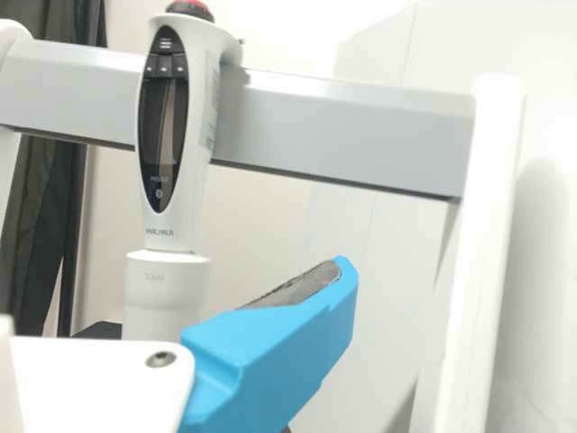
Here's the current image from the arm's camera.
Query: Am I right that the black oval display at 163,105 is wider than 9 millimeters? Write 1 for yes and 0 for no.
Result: 1
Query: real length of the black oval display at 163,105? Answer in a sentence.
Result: From one end to the other, the black oval display at 163,105 is roughly 75 millimeters.
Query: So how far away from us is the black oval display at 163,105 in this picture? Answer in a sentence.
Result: The camera is separated from the black oval display at 163,105 by 164 millimeters.
